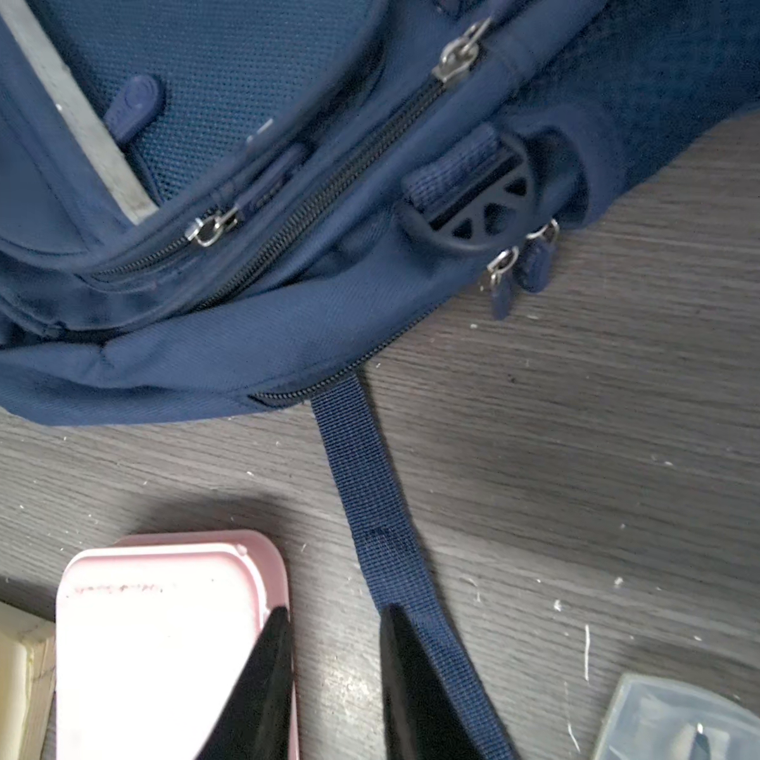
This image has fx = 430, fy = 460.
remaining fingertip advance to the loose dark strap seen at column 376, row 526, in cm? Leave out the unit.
6.0
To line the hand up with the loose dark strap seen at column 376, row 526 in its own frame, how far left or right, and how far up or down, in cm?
right by 1.0, down by 3.1
